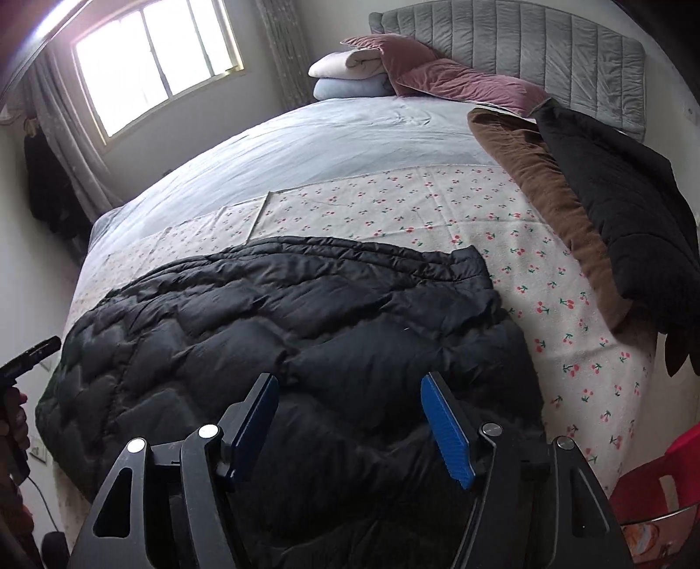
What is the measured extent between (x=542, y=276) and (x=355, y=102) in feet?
4.26

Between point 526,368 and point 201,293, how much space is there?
26.3 cm

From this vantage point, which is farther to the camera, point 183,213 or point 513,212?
point 183,213

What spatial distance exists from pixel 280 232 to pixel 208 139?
2.26 m

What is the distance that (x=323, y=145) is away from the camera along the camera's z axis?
63.0 centimetres

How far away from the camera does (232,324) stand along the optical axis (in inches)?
7.16

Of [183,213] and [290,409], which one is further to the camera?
[183,213]

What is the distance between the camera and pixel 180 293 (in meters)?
0.24

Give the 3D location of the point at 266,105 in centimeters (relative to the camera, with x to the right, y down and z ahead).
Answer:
(-76.3, -185.2, 190.0)

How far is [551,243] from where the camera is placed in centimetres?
26.9

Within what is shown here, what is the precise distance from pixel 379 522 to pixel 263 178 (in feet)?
2.13

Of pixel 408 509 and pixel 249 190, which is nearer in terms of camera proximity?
pixel 408 509

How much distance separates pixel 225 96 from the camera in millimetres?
1650

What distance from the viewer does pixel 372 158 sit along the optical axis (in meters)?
0.51

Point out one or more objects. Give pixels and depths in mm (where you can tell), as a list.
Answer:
- window [153, 57]
- black garment [621, 210]
- red chair [656, 473]
- grey headboard [525, 44]
- brown garment [538, 197]: 299 mm

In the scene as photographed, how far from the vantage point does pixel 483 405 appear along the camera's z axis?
125 mm

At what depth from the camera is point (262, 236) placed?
0.39 m

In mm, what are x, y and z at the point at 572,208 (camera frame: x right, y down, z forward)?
(290, -130, 249)
